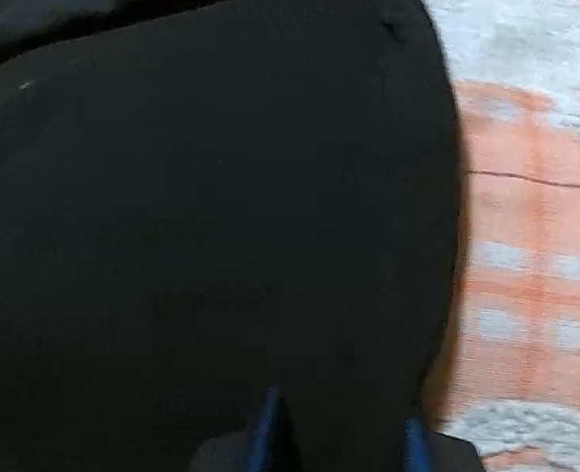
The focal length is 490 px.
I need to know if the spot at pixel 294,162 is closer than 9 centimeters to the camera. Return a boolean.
false

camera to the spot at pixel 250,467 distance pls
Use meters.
0.083 meters

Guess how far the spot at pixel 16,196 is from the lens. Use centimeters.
17.2 centimeters

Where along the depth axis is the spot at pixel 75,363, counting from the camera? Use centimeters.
12.6 centimeters

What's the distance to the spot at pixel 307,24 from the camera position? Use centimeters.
19.4 centimeters

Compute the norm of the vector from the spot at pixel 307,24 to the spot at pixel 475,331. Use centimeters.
14.5 centimeters

